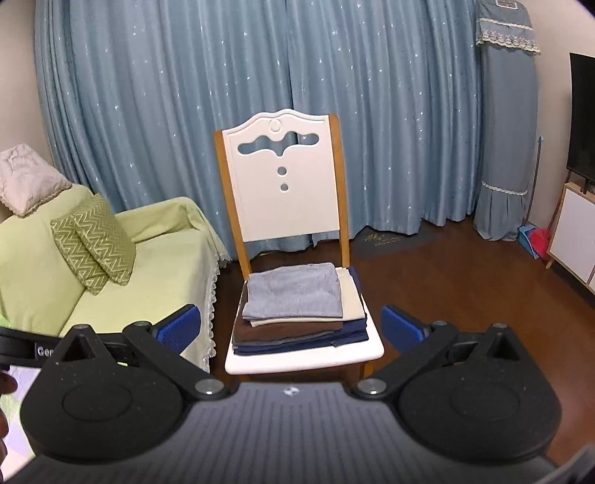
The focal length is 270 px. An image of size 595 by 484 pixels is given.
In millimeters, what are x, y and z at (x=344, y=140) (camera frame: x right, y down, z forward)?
(300, -572, 1505)

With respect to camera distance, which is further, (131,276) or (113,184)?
(113,184)

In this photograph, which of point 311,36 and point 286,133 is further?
point 311,36

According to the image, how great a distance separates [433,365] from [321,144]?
787mm

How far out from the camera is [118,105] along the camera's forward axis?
47.44 inches

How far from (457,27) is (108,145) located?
7.384ft

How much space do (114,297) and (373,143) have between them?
1588mm

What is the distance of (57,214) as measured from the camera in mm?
907

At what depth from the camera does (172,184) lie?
1.498 m

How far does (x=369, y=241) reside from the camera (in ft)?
5.876

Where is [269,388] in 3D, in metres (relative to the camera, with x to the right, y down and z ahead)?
(-0.005, 0.033, 0.056)

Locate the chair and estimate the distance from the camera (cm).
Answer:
(286, 194), 86.0 cm

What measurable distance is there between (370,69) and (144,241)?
5.204ft

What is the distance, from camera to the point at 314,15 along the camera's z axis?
1.101 metres

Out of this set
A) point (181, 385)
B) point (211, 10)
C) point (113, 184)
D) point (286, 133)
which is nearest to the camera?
point (181, 385)

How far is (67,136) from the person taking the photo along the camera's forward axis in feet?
3.641

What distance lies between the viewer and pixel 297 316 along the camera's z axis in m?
0.623

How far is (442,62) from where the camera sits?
1261mm
